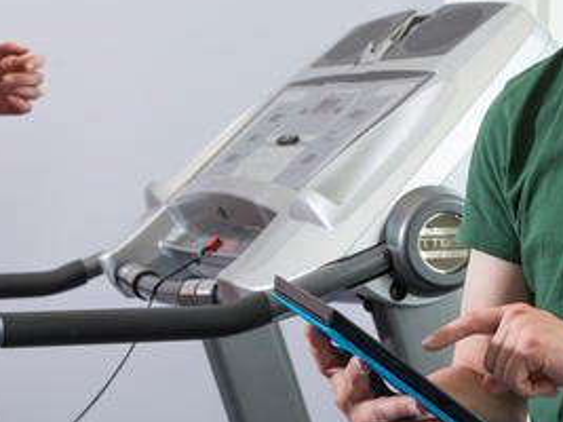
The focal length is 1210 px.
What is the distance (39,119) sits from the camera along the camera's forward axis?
9.10 ft

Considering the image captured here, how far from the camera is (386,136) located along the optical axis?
160cm

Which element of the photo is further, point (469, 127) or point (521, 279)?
point (469, 127)

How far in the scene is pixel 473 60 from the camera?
1.66 meters

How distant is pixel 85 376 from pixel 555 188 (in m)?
1.84

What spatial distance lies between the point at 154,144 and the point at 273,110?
102 cm

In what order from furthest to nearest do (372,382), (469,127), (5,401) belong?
(5,401) → (469,127) → (372,382)

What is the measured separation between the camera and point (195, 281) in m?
1.63

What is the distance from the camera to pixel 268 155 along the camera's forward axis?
175 cm

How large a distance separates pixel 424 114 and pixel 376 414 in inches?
23.6

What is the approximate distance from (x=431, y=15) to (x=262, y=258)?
0.54 meters

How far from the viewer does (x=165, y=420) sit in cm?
293

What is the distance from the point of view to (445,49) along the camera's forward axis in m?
1.71

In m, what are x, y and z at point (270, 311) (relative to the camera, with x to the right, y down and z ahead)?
(-0.01, 0.11, 1.38)

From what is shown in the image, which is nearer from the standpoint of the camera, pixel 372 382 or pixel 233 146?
pixel 372 382

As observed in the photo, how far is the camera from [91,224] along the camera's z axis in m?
2.82

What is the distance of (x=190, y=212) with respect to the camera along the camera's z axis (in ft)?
6.06

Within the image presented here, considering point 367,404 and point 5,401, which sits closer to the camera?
point 367,404

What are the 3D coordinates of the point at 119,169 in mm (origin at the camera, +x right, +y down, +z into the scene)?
(-379, -97, 2846)

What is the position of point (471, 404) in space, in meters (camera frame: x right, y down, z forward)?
(0.19, 0.19, 1.20)

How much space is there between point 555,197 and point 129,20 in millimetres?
1793

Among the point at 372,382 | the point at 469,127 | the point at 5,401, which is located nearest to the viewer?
the point at 372,382

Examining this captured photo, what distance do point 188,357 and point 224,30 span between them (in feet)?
2.59
